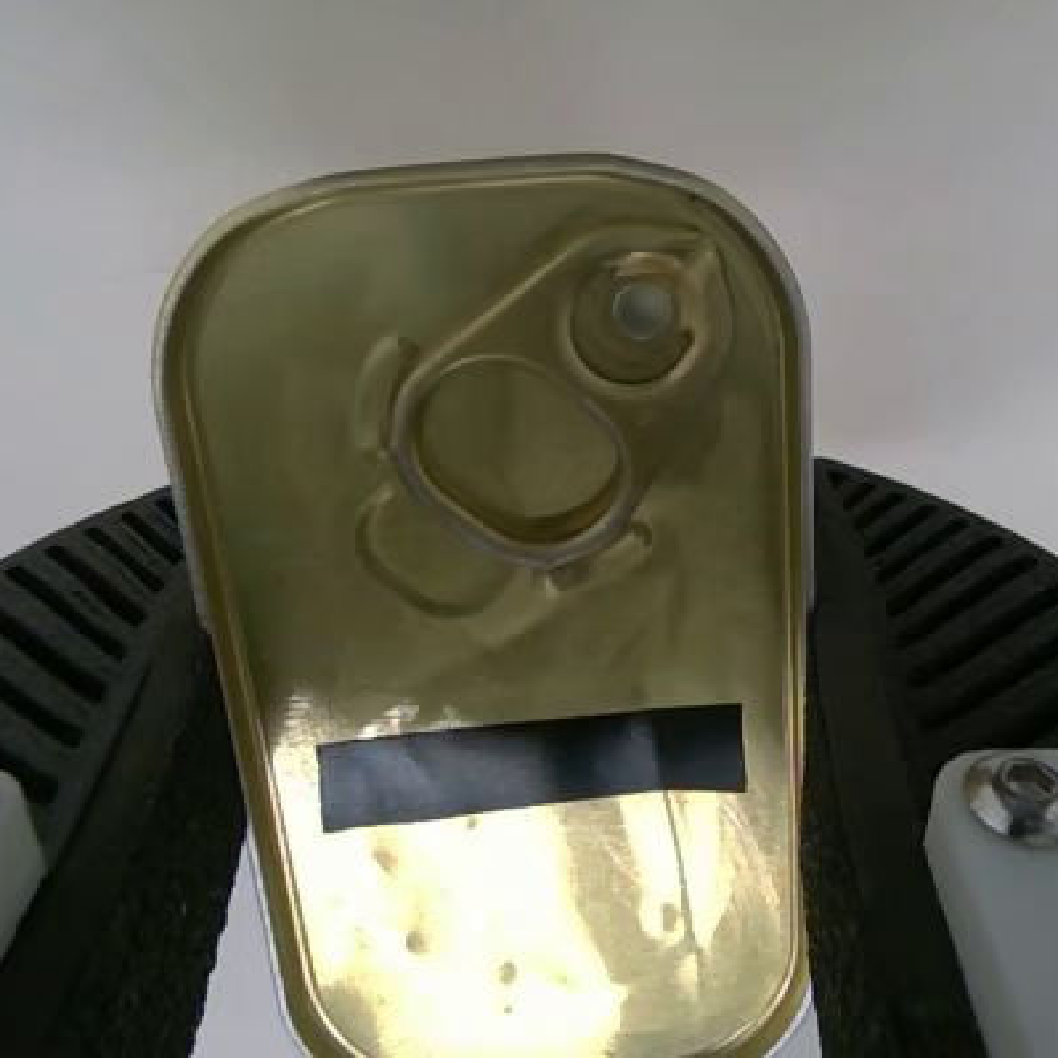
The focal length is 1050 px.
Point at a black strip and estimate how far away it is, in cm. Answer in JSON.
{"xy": [412, 778], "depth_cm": 9.4}
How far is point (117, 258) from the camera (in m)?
0.217
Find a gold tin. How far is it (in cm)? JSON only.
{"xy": [483, 401], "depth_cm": 8.9}
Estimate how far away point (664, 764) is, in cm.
9.5
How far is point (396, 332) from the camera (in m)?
0.087
